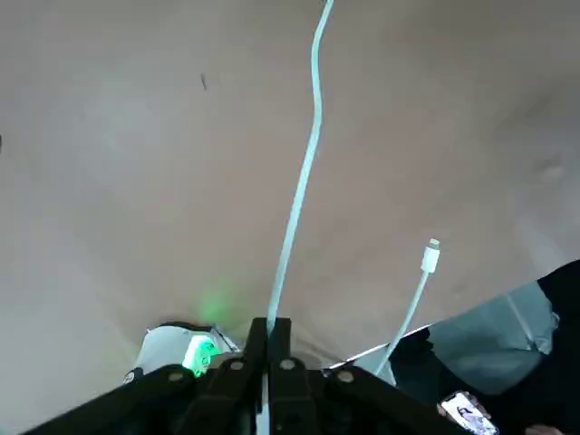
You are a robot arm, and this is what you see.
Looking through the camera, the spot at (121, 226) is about 23 in away.
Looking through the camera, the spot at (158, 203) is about 21 in away.
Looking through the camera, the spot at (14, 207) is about 23 in away.
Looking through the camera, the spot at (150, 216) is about 22 in away.
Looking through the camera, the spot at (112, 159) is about 20 in away.
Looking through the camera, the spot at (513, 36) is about 15 in away.
